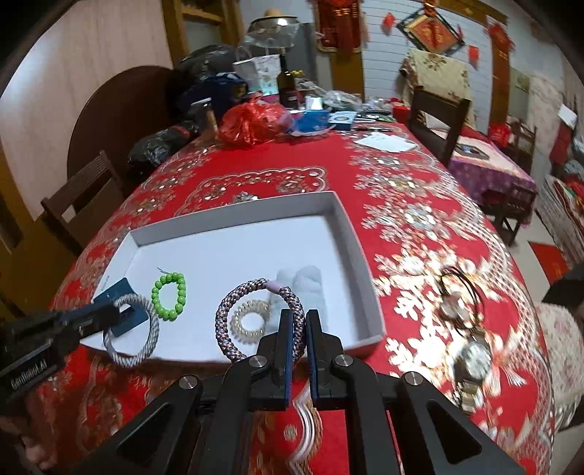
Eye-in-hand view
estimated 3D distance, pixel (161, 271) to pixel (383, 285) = 28.2 cm
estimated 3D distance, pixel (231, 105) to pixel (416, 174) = 72.0 cm
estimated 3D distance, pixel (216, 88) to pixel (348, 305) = 84.0 cm
